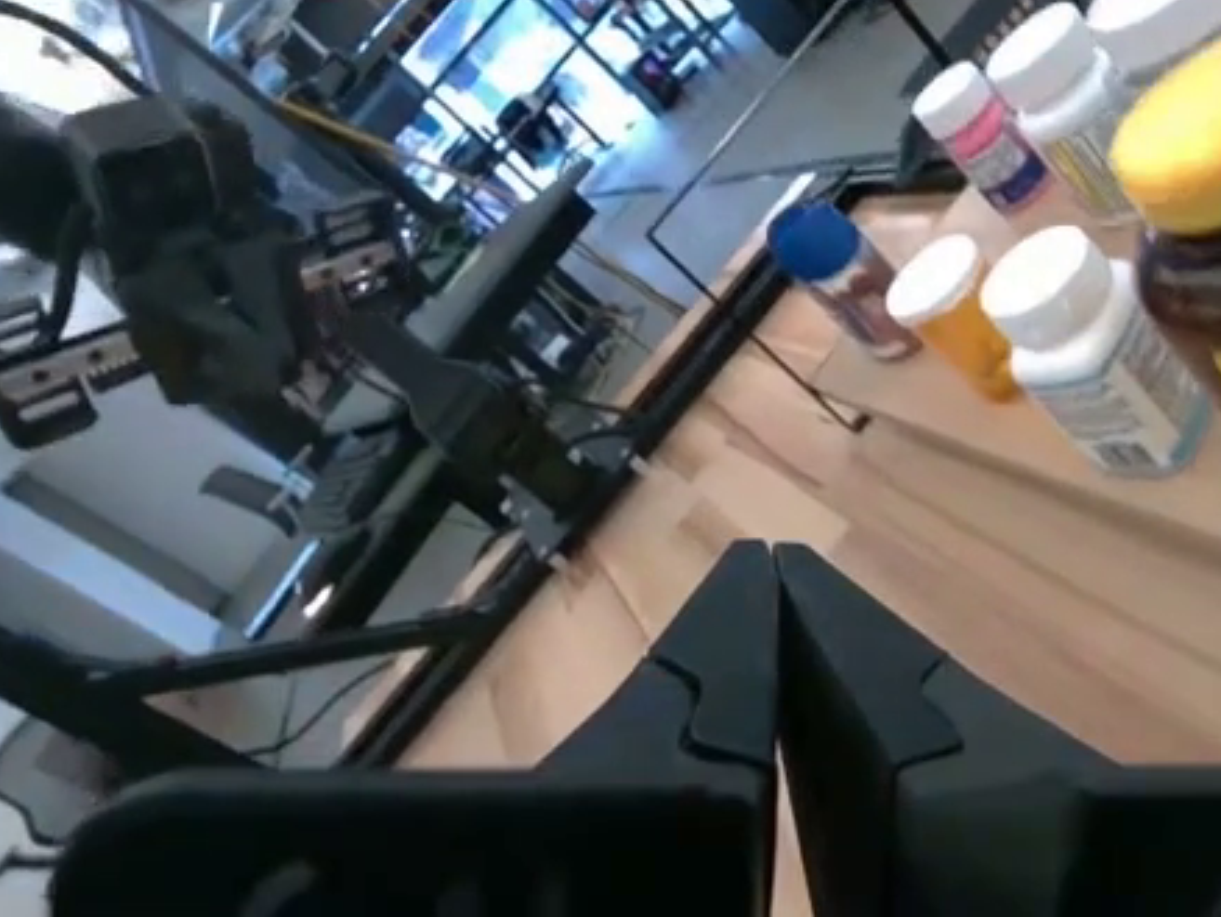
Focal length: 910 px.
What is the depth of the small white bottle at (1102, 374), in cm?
30.9
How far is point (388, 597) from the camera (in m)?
1.121
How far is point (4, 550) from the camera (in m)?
4.187
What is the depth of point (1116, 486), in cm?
32.8
